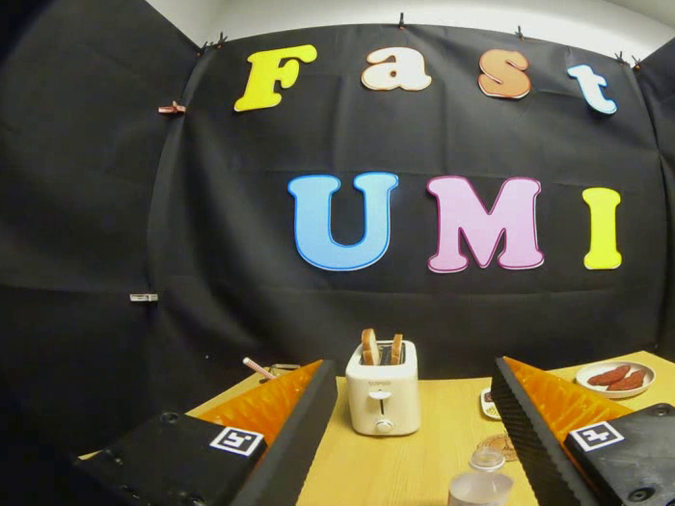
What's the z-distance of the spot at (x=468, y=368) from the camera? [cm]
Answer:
77.7 cm
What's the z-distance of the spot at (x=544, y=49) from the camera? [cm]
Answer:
79.7 cm
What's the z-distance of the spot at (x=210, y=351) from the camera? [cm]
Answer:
89.0 cm
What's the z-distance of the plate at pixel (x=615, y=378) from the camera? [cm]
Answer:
46.3 cm
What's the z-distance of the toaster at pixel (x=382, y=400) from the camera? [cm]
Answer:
45.3 cm
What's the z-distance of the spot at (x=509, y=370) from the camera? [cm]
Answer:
11.9 cm
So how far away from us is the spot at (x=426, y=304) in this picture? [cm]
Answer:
80.0 cm
